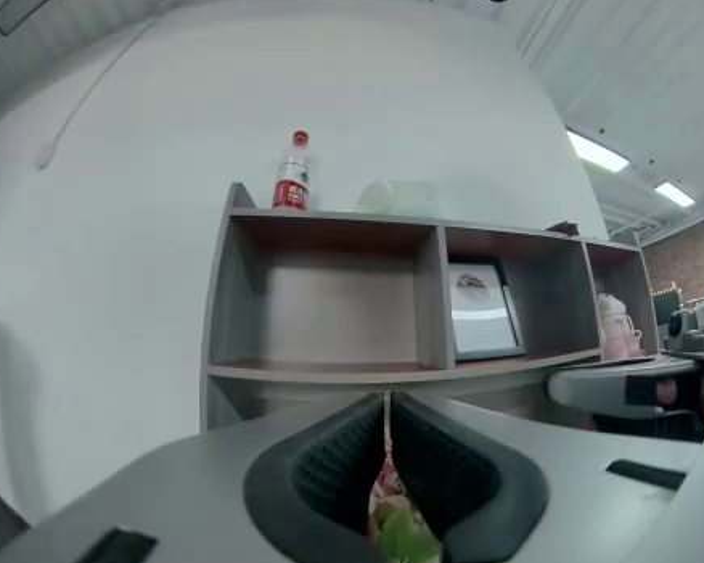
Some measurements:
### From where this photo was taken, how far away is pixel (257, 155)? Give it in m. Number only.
0.51

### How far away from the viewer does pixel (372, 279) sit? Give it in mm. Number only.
473

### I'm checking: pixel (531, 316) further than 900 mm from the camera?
no

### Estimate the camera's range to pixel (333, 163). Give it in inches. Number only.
20

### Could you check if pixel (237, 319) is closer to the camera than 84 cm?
yes

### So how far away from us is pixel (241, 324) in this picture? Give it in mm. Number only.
394

